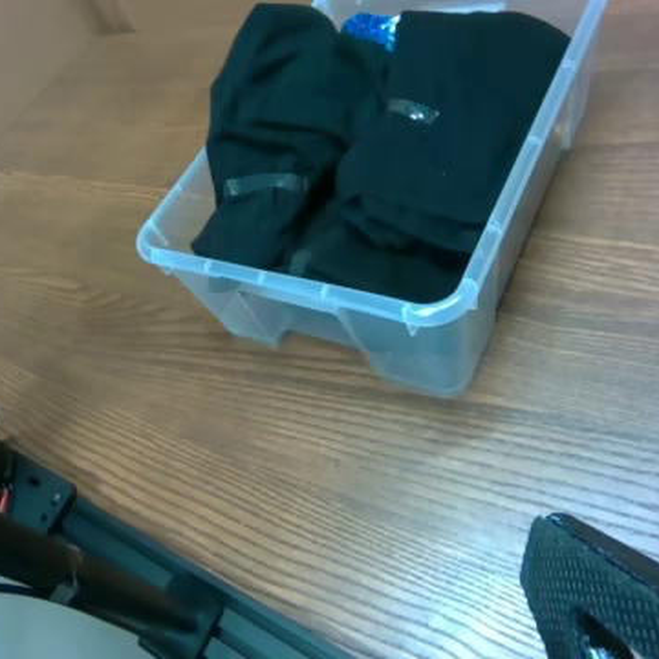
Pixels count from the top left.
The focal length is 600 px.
Estimate how far the dark cloth at (x=299, y=81) sits to the left or right of the gripper tips. Measure in millimeters. No need to be exact.
right: 39
State the lateral offset of the container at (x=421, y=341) with respect to the gripper tips. Measure in millimeters. No need to be exact.
right: 112
Estimate the camera's range to the dark cloth at (x=299, y=81). Measure in millimeters. No need to be exact. Number only.
477
